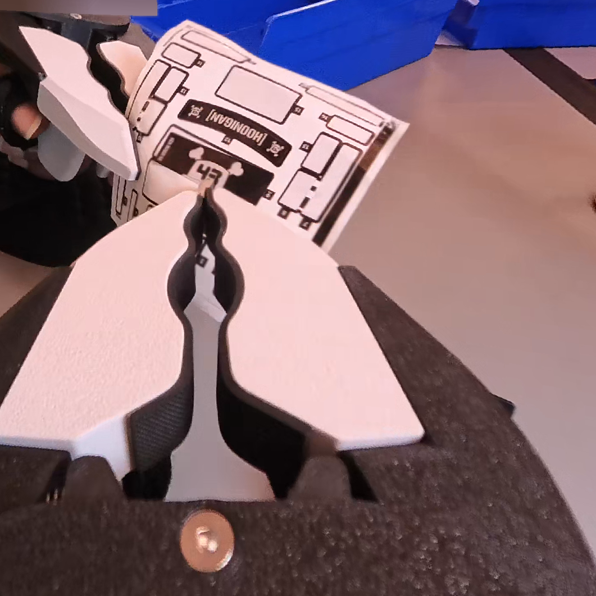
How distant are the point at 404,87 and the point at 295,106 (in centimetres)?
34.7

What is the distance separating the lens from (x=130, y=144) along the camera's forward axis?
0.167 metres

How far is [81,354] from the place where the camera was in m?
0.073

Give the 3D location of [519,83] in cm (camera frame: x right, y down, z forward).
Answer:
(22.3, -22.6, 49.0)

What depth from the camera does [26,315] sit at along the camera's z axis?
77 mm

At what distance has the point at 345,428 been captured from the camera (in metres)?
0.071

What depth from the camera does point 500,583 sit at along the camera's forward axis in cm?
5.7

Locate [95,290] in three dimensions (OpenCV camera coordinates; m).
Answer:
(-0.040, -0.002, 0.084)

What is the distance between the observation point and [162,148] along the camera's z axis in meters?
0.167

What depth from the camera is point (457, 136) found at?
415mm

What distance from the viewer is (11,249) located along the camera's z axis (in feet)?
0.857

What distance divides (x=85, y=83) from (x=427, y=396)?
17.8cm

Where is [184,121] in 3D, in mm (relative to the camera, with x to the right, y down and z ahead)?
(-45, -71, 166)

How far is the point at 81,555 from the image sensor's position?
50 mm
